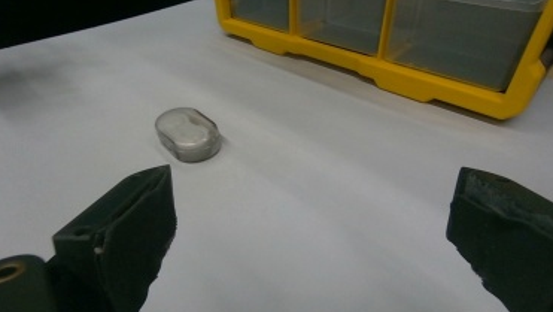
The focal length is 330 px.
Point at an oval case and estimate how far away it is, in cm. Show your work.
Position in the image: (188, 135)
Opposite edges: (170, 152), (206, 116)
Apparent size = √((206 - 170)² + (152 - 116)²) = 51 px
Actual size ≈ 4.3 cm
Distance from the camera = focal length × actual size / apparent size = 330 × 4.3 / 51 = 27.8 cm
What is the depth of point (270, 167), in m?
0.255
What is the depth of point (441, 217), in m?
0.212
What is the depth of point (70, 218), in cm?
22.1
